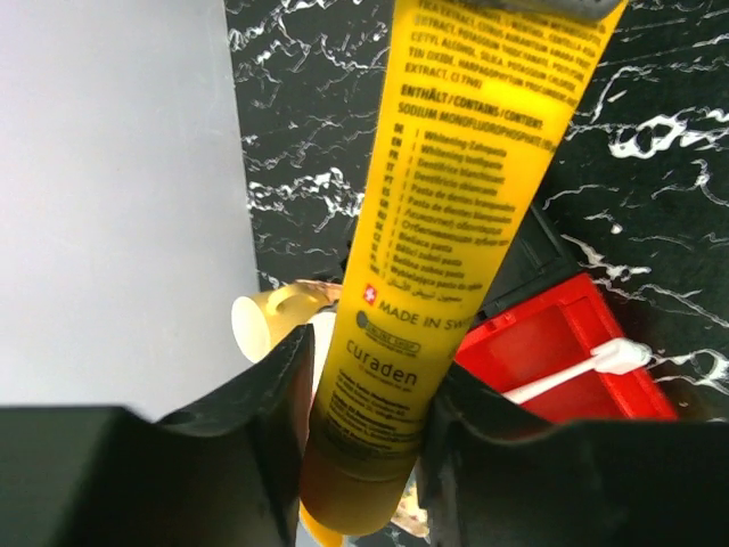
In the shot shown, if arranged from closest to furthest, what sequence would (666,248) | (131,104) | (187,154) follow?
(666,248)
(131,104)
(187,154)

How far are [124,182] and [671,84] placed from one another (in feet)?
1.85

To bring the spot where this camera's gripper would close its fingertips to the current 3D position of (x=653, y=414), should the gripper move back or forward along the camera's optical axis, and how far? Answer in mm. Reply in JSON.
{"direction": "forward", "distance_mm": 142}

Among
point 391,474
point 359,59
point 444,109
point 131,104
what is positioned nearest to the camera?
point 444,109

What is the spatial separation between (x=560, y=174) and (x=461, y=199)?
30.4 cm

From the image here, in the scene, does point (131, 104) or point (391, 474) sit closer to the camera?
point (391, 474)

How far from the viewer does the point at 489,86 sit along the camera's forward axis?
6.9cm

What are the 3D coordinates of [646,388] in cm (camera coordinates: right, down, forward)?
(18.8, 7.4, 29.5)

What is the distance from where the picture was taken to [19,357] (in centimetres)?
49.5

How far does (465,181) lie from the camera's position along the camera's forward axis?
0.07 m

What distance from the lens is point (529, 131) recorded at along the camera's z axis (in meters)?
0.07

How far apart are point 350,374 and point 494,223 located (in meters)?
0.04

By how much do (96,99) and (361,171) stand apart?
1.082ft

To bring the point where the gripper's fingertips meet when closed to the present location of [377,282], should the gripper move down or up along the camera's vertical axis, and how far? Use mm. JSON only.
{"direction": "up", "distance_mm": 18}

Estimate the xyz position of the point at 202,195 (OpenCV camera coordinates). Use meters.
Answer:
(-0.230, -0.115, 0.621)

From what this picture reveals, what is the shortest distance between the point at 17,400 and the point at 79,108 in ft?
1.12

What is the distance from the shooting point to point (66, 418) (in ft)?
0.11

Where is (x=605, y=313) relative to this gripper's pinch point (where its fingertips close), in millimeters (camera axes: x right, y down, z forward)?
(168, 6, 157)

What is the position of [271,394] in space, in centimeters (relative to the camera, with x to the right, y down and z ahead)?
(-1.8, 2.3, 8.6)

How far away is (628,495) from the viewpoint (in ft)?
0.10

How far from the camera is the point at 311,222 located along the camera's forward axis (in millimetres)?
569

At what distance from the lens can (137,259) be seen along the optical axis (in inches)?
22.47

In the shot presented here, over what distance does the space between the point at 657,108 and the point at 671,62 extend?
28 mm

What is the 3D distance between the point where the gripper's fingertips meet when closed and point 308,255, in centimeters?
44.7

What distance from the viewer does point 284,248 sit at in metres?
0.62

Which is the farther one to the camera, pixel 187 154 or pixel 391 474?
pixel 187 154

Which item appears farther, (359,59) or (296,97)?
(296,97)
